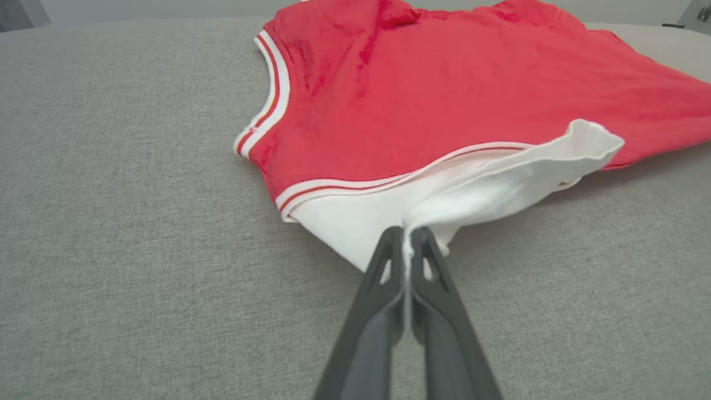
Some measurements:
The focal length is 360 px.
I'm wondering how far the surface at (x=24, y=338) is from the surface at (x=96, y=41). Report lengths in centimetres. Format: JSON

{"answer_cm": 28.4}

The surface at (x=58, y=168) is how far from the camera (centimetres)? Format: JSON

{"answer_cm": 23.5}

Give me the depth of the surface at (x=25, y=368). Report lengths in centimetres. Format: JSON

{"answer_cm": 16.4}

